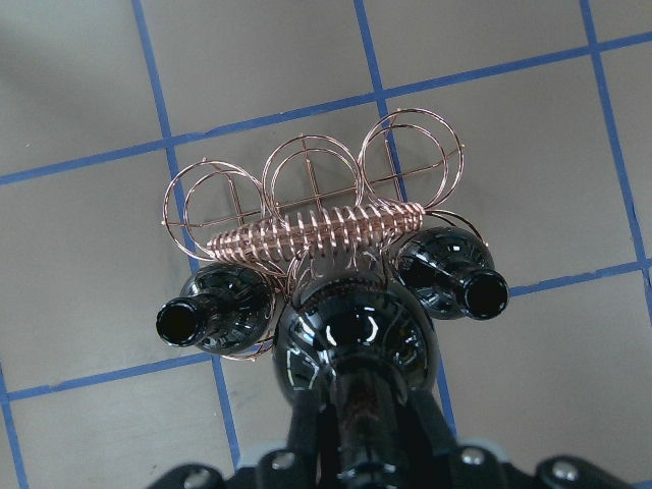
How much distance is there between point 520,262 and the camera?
1.678ft

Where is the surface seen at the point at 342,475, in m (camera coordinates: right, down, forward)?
(0.003, 0.055, 0.110)

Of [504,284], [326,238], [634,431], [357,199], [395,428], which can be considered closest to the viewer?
[395,428]

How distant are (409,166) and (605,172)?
8.35 inches

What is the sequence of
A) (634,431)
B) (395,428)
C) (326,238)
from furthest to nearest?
(634,431), (326,238), (395,428)

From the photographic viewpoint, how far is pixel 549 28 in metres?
0.51

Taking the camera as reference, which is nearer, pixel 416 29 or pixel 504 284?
pixel 504 284

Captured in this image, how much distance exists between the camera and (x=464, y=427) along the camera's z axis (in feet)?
1.69

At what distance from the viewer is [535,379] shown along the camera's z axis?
20.15 inches

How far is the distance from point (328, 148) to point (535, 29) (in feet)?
0.84

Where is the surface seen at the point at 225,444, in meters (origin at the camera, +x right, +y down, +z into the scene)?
(-0.117, 0.225, 0.521)

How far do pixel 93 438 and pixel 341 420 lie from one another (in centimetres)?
50.4

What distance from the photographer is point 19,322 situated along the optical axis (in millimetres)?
523

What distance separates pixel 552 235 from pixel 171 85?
1.463 ft

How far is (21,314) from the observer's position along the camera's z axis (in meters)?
0.52

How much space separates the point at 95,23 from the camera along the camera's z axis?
0.52 metres

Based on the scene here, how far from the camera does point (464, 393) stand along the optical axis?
0.51m

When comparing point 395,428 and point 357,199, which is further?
point 357,199

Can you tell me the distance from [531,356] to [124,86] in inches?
20.99

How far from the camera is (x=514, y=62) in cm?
50.6

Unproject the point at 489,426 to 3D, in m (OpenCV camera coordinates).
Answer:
(0.172, 0.202, 0.514)

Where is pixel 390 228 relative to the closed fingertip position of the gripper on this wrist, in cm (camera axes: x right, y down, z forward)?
(1.4, -6.5, 3.9)

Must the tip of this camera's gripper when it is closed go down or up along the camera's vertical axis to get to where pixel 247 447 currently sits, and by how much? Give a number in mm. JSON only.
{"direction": "down", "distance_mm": 168}

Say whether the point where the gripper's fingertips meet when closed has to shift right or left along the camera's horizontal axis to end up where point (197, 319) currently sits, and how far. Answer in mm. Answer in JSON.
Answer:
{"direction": "left", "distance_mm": 86}

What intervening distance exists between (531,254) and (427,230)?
205 mm

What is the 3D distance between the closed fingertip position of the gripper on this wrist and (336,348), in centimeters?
2.8

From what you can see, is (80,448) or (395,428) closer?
(395,428)
